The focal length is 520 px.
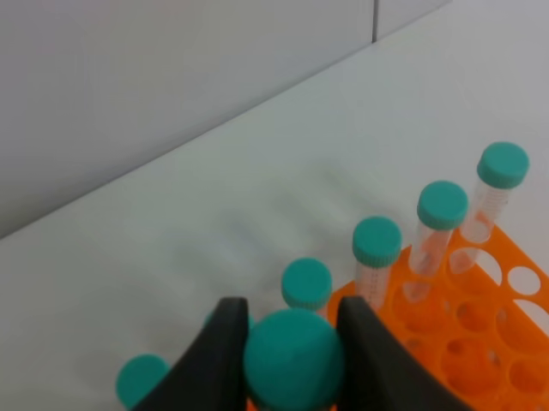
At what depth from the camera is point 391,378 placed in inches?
3.38

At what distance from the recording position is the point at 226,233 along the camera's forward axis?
0.446 metres

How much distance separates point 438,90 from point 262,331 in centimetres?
48.3

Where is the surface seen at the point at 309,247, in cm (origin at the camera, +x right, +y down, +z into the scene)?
(2.5, 3.2, 42.7)

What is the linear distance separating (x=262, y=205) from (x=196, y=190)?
64mm

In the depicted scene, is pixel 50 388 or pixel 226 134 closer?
pixel 50 388

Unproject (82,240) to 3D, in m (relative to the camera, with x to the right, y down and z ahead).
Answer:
(-0.170, 0.027, 0.452)

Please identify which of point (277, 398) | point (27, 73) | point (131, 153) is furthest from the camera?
point (131, 153)

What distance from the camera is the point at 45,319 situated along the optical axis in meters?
0.410

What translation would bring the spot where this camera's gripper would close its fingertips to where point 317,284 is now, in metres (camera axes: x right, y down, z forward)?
(0.015, 0.007, 0.126)

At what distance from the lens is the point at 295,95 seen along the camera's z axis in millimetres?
544

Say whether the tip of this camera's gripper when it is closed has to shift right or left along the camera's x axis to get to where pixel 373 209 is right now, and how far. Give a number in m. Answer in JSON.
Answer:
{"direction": "right", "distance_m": 0.078}

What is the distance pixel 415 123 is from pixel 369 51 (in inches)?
4.57

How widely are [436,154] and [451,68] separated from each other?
0.130 metres

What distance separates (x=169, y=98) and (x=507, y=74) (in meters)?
0.341

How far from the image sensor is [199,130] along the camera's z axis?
512 millimetres

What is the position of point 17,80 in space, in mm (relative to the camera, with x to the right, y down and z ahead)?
(-185, -91, 371)

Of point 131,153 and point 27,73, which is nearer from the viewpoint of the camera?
point 27,73

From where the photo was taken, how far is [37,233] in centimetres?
45.7

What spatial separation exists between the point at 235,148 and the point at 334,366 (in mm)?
415

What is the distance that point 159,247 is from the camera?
442mm

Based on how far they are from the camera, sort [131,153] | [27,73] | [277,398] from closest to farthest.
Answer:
[277,398], [27,73], [131,153]

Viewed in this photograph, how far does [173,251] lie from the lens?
1.440 feet

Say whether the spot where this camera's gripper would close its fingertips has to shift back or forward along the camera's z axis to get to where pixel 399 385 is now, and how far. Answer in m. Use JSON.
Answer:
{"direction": "back", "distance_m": 0.040}

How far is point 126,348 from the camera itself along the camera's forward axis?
0.389 meters

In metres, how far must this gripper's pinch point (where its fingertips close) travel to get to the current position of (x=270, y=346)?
0.021

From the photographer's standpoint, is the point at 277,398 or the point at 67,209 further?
the point at 67,209
